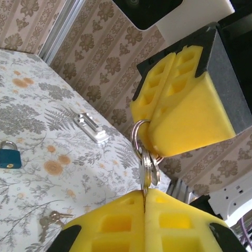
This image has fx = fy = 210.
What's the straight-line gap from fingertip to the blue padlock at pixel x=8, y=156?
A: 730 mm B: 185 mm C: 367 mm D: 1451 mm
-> C
